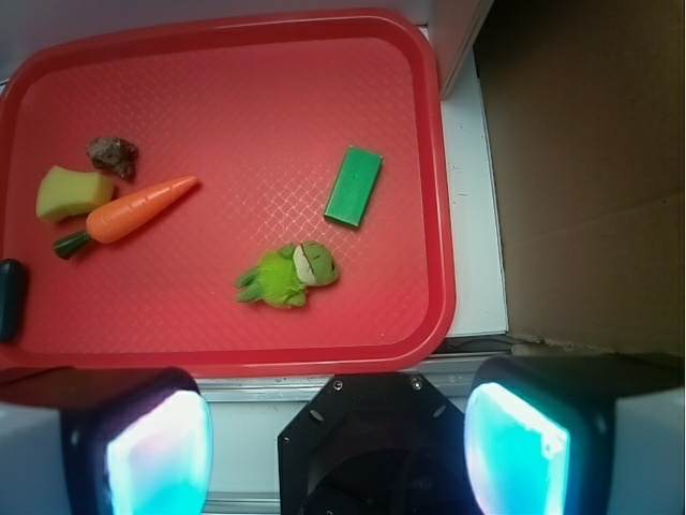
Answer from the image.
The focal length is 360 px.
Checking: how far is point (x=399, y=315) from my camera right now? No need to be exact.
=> Roughly 289 millimetres.
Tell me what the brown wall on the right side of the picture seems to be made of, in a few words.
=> Cardboard
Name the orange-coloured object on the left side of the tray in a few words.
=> A toy carrot
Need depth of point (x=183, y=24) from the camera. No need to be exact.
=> The depth is 301 millimetres.
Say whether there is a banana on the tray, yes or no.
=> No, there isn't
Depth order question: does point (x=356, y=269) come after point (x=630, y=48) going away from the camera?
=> Yes.
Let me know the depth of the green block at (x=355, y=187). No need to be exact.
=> Estimated at 286 millimetres.
